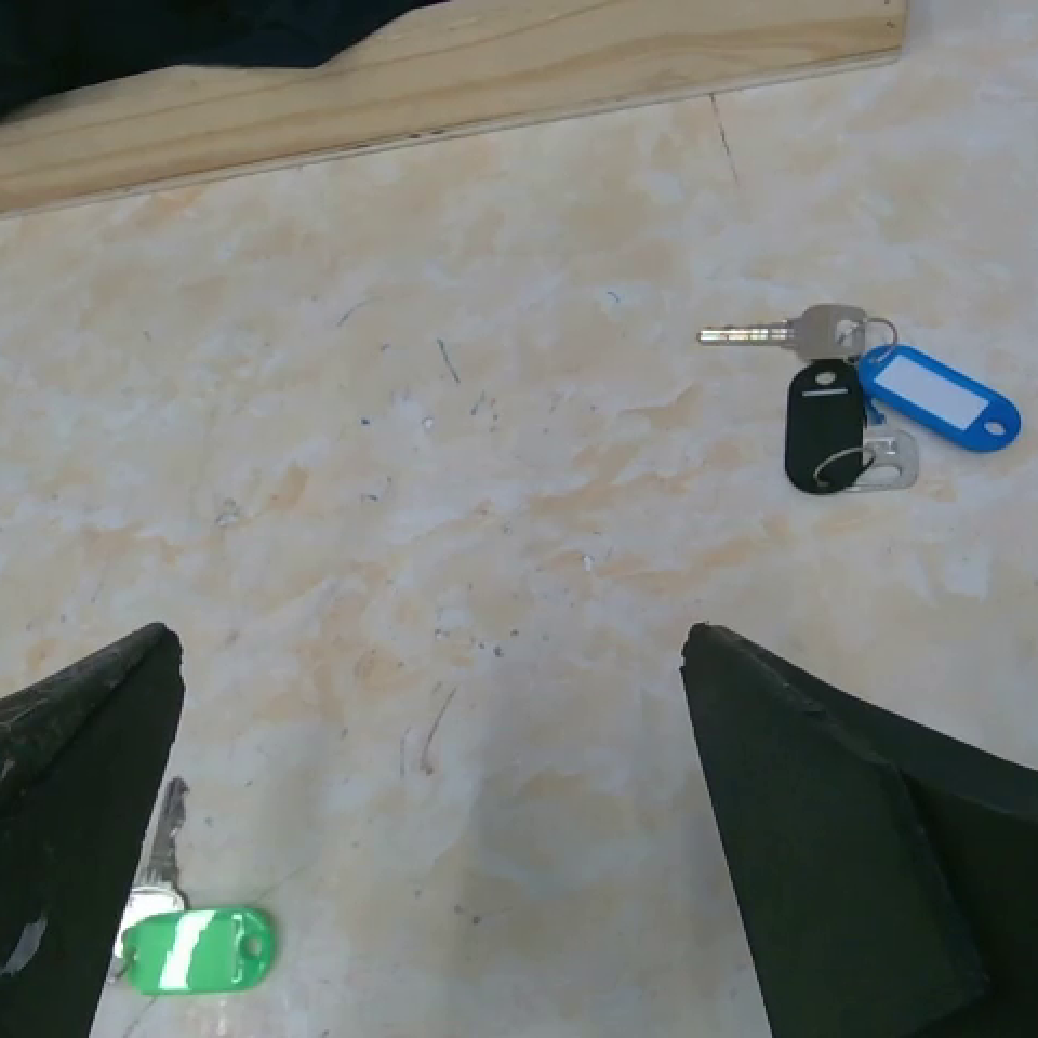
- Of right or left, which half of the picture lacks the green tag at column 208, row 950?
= right
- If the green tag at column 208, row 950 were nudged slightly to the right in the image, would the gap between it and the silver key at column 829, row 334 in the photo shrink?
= yes
